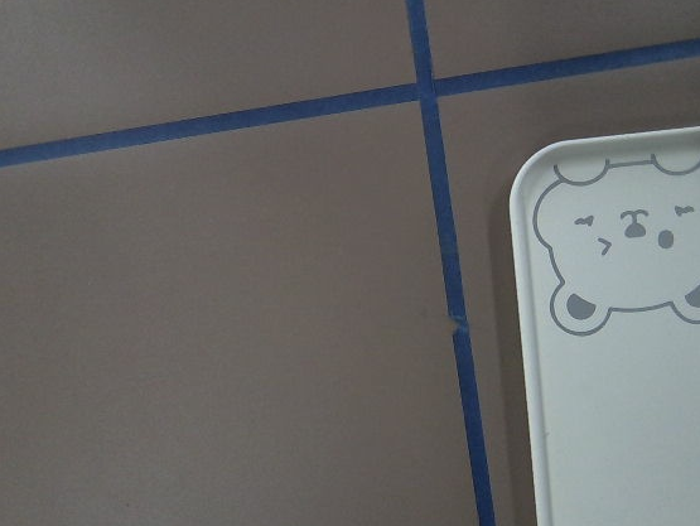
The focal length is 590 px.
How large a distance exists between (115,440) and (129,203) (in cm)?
14.4

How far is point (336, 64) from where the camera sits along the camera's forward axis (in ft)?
1.114

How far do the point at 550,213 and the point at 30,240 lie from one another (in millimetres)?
307

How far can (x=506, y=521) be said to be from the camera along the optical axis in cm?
34.6

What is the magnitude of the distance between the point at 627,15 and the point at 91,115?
0.312 m

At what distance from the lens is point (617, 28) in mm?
329

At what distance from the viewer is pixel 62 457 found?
360 mm

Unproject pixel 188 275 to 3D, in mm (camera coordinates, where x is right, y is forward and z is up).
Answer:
(-96, 351, -8)

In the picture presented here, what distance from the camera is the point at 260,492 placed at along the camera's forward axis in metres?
0.354

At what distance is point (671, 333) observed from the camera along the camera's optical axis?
1.095ft

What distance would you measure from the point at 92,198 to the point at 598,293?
0.301 metres

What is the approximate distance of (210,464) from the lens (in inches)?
13.98

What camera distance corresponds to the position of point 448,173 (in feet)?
1.112

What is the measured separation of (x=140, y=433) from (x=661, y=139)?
13.74 inches

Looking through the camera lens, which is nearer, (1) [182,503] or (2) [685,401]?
(2) [685,401]

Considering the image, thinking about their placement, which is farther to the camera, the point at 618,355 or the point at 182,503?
the point at 182,503

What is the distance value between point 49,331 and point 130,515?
0.123 m

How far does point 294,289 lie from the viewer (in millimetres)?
348

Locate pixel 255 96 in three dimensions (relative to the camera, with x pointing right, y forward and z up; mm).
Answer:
(-55, 343, 96)

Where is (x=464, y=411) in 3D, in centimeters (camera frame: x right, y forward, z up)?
(6.8, 34.5, -8.8)
